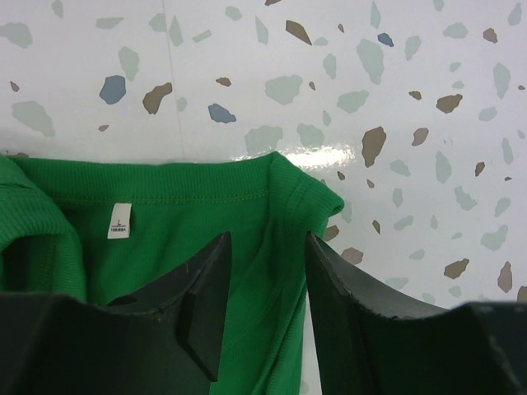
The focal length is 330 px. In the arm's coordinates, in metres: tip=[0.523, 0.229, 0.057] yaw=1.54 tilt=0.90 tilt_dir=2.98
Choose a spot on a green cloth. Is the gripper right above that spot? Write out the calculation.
Green cloth: at (273, 216)
Spot straight below the gripper: (257, 235)
Gap right in the image ≈ 0.009 m
Gap up in the image ≈ 0.011 m
Image right, in the arm's axes = (cos(yaw), sin(yaw)) = (cos(1.54), sin(1.54)) = (0.031, 1.000)
Image up, in the arm's axes = (-sin(yaw), cos(yaw)) = (-1.000, 0.031)
Move = gap right × image right + gap up × image up = 0.009 × (0.031, 1.000) + 0.011 × (-1.000, 0.031) = (-0.011, 0.009) m
Target = tip + move = (0.523, 0.229) + (-0.011, 0.009) = (0.512, 0.238) m
Length of the move = √((-0.011)² + 0.009²) = 0.014 m
Lined up (within 0.02 m)? 0.014 < 0.02, so yes
